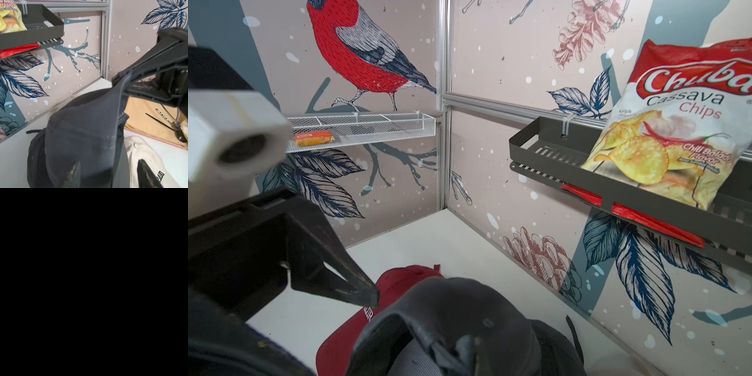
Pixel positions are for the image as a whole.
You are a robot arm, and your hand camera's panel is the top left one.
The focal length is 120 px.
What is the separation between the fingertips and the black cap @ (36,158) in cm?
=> 31.8 cm, roughly.
